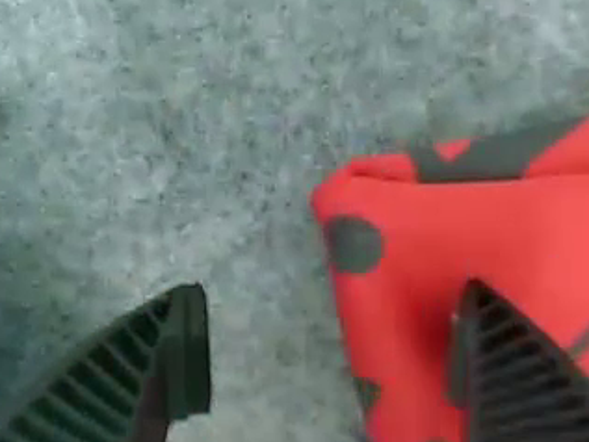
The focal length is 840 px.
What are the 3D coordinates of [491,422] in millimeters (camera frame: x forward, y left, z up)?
(102, -23, -24)

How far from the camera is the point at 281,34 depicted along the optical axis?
5.63 inches

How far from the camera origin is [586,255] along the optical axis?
13.2cm

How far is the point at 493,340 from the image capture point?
118mm

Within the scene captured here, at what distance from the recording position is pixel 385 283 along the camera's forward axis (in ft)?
0.44

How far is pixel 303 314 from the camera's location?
152 mm

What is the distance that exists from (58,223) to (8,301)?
17 mm

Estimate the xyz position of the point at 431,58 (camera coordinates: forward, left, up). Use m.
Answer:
(0.145, -0.024, 0.028)

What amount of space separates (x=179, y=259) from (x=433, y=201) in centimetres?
4.7

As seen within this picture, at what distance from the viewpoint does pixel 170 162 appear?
5.76 inches

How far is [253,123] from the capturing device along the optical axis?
146 mm

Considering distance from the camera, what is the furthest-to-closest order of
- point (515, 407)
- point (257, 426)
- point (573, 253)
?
point (257, 426) → point (573, 253) → point (515, 407)

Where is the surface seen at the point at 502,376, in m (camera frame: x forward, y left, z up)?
(0.111, -0.027, -0.020)

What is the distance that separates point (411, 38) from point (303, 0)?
2.0 cm

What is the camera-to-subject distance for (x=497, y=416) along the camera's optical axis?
10.3cm

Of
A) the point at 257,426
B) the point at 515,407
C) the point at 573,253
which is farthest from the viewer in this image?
the point at 257,426

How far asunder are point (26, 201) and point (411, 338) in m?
0.07

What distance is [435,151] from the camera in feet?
0.45

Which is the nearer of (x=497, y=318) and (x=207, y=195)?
(x=497, y=318)

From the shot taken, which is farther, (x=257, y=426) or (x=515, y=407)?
(x=257, y=426)

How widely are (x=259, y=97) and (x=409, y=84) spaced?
2.6 cm

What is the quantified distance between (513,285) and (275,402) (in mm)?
49

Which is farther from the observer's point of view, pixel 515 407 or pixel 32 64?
pixel 32 64
